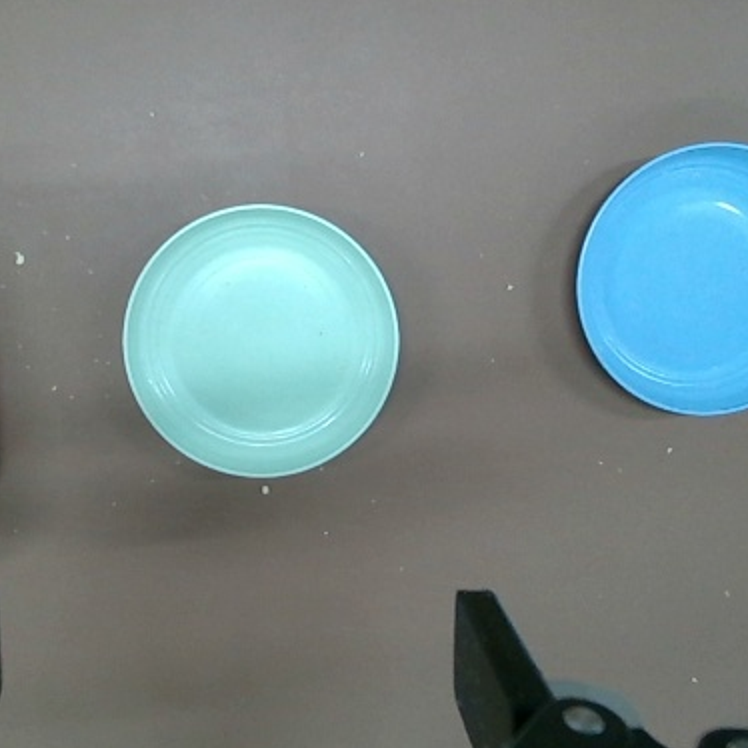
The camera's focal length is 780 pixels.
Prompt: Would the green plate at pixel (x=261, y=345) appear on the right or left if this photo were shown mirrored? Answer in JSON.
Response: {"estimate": "right"}

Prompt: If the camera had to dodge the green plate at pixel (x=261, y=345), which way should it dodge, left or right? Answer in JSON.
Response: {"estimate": "right"}

